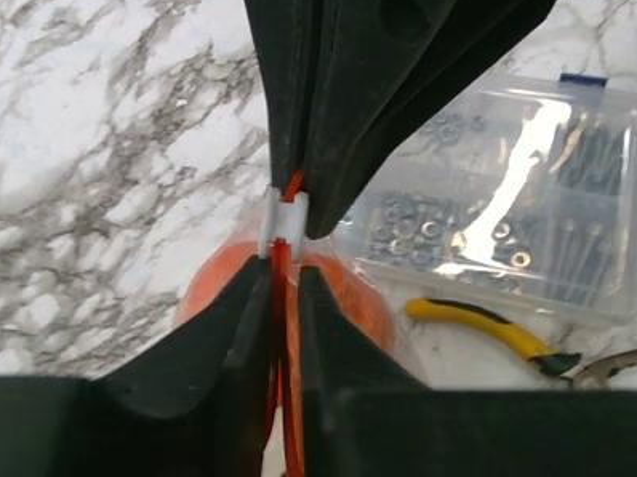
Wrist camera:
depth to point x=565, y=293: 35.9 centimeters.
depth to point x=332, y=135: 12.1 centimeters.
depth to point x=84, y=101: 46.7 centimeters.
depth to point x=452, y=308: 35.8 centimeters.
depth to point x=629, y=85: 40.3 centimeters.
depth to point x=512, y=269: 36.8 centimeters.
